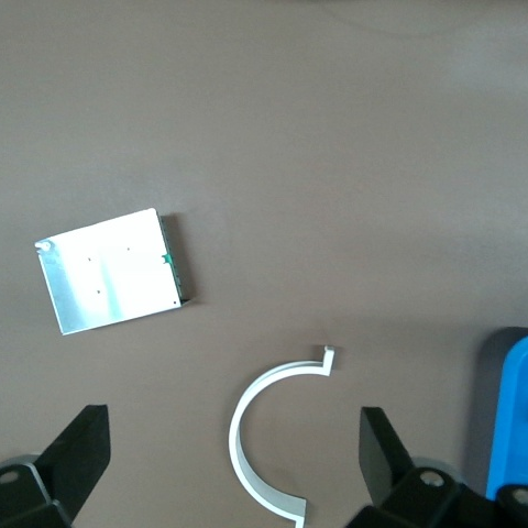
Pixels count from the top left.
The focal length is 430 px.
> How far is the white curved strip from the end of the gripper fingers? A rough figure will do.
336 mm
